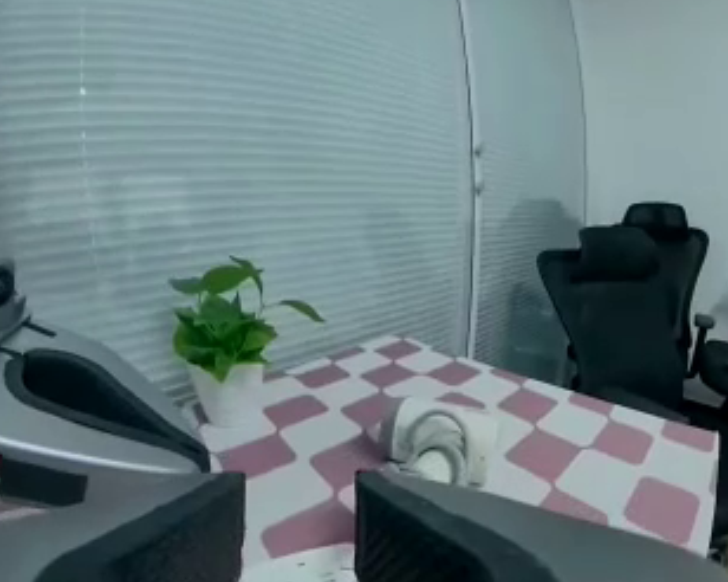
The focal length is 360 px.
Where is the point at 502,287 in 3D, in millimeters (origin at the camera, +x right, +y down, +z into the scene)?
(463, -12, 1178)

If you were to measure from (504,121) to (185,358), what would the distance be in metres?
1.136

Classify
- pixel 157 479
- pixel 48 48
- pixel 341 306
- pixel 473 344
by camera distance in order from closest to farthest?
pixel 157 479 → pixel 48 48 → pixel 341 306 → pixel 473 344

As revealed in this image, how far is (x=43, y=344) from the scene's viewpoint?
0.400ft

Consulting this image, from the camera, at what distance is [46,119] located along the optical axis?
0.346m

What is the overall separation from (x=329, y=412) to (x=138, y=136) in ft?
1.623

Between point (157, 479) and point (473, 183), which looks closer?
point (157, 479)

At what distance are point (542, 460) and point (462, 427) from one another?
0.464 feet

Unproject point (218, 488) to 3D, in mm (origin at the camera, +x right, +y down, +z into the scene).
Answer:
(-38, 54, 84)

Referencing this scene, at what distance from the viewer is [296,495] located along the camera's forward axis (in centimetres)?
32.2

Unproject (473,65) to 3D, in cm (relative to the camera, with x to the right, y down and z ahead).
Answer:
(33.2, -64.7, 93.1)

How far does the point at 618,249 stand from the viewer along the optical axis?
1.084 m

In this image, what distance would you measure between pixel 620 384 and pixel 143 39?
1.439 m

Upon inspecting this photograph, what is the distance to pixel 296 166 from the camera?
622 millimetres

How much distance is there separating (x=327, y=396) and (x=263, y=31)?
2.077 feet

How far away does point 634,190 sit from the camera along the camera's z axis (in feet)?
5.429

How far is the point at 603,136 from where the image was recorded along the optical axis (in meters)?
1.662

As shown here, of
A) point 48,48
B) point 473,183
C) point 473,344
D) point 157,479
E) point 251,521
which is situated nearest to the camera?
point 157,479

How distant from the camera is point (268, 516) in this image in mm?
291

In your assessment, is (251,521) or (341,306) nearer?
(251,521)

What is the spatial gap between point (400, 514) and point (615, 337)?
4.158 ft

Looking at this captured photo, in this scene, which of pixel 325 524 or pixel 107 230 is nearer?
pixel 325 524

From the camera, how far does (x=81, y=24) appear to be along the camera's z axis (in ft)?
1.135
